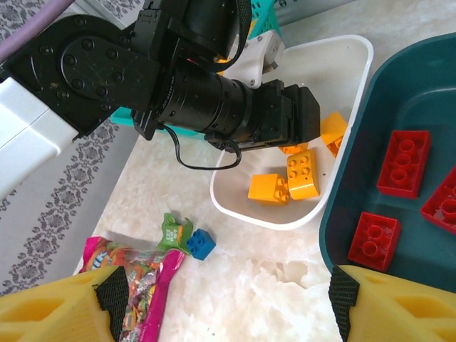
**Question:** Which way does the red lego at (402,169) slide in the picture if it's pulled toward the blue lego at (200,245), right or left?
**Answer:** left

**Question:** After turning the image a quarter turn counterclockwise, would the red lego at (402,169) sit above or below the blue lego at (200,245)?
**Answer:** above

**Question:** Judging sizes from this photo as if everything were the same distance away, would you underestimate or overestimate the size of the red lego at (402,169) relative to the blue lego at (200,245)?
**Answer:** overestimate

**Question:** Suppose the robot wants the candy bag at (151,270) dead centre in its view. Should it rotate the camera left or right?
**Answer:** left

